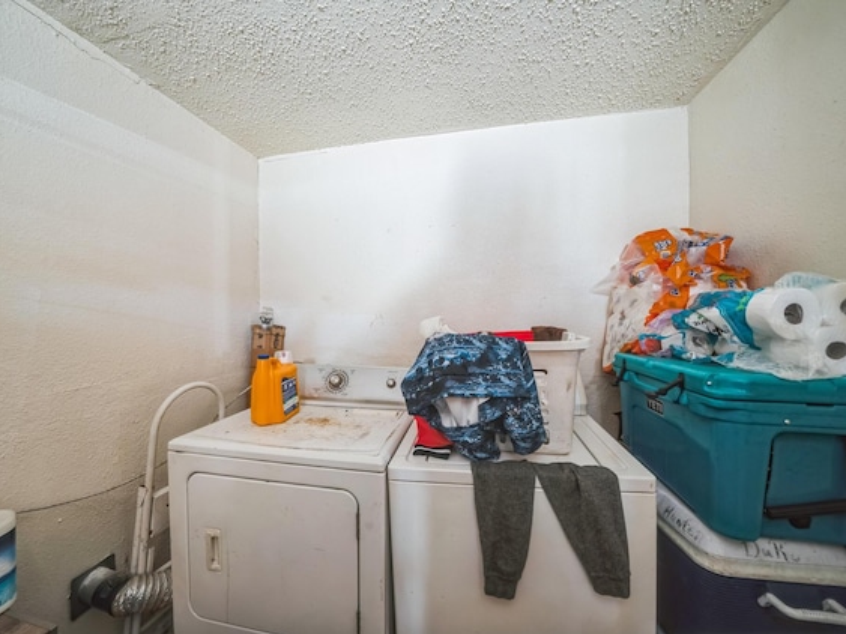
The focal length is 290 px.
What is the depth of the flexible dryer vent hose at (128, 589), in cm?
100.8
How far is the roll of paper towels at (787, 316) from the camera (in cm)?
69.7
